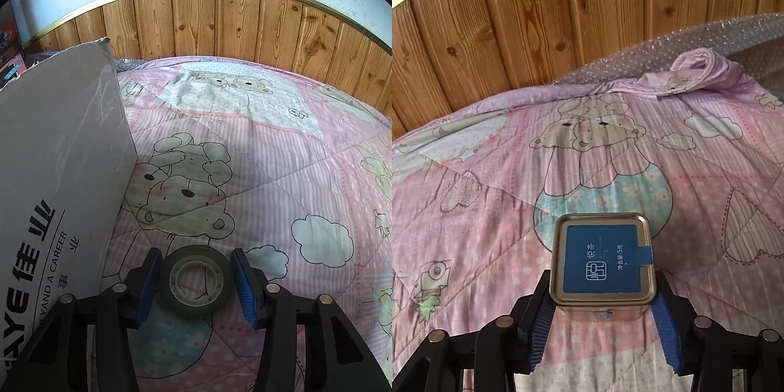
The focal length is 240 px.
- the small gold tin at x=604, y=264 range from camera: 10.3cm.
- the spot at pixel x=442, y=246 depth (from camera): 17.5cm.
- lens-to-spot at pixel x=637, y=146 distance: 22.0cm.
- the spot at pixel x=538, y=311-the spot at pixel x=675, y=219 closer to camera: The spot at pixel x=538, y=311.
